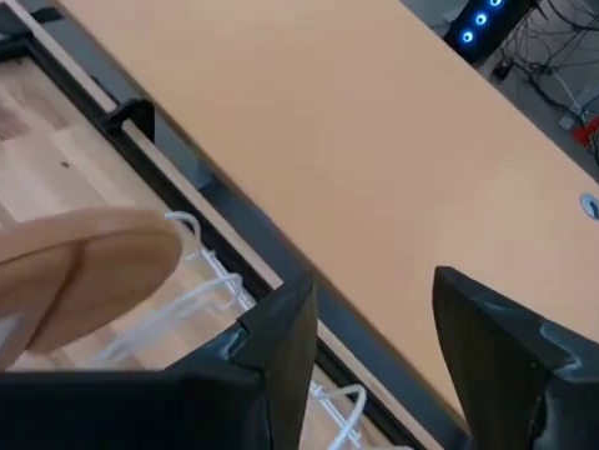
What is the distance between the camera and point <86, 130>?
56.1 centimetres.
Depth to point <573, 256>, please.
71.5 centimetres.
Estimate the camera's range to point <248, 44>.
74.0 centimetres.
